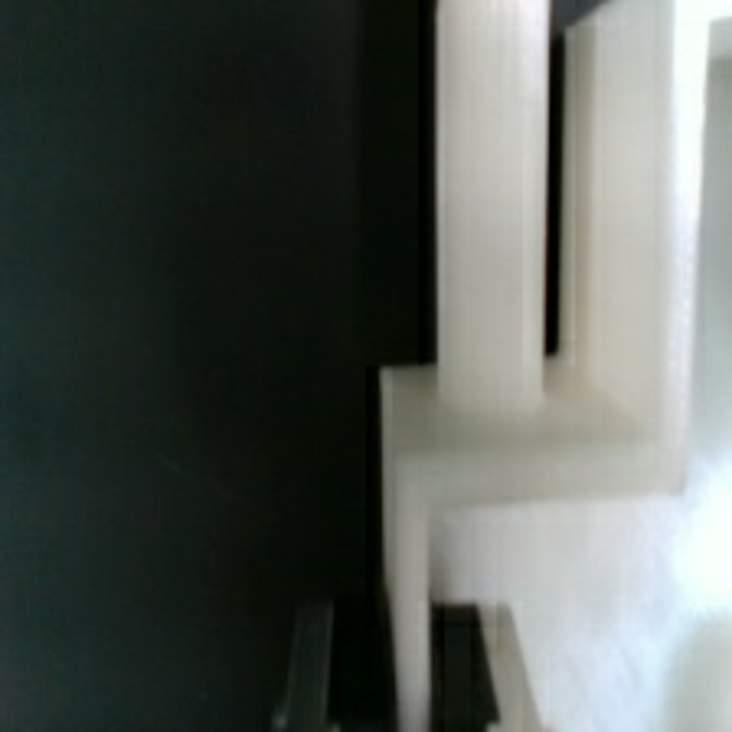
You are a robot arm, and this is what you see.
1. Depth of the point at (387, 331) from the viewer? In centimetres, please. No need to be exact.
Depth: 9 centimetres.
2. I'm wondering how far the point at (570, 102) is from the point at (714, 462). In centimetres, please. No need to be exact.
~4 centimetres
3. Depth to the point at (570, 102), please. In centimetres, please. No need to be exact.
About 8 centimetres.
4. What's the range from the camera to the point at (80, 397)? In centimetres, please. No need to be exact.
9 centimetres.
5. What depth does the camera see the point at (230, 655) at? In centimetres, please. No need to be exact.
9 centimetres or so.
6. Range to the point at (125, 632)? In centimetres, please. No need to be exact.
I'd estimate 9 centimetres.
